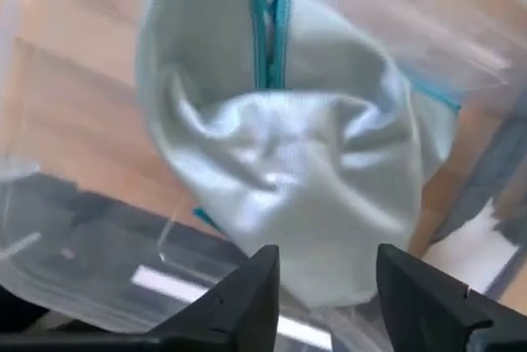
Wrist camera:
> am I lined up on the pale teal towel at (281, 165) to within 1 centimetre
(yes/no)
No.
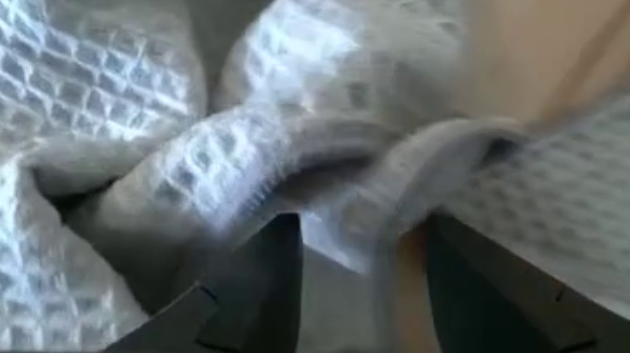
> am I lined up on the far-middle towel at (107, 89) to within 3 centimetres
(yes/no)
No.
